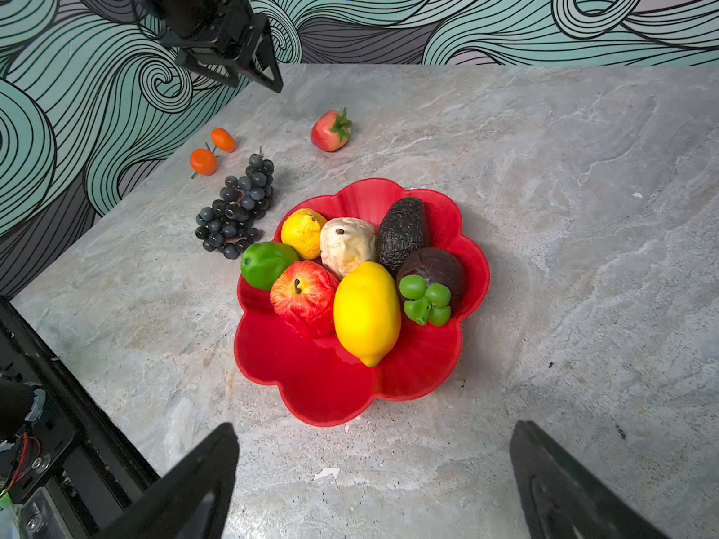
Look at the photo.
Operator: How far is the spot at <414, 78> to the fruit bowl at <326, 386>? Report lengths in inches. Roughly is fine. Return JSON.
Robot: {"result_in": 22}
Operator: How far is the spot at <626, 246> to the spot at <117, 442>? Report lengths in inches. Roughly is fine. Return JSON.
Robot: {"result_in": 22}
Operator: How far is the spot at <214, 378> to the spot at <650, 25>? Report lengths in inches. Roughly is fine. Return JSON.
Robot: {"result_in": 28}
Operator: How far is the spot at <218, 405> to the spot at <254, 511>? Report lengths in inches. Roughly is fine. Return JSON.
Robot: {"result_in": 4}
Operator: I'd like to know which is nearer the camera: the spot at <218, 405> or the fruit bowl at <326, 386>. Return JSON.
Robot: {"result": "fruit bowl at <326, 386>"}
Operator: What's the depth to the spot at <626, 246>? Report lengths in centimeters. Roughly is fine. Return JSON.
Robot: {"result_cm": 30}
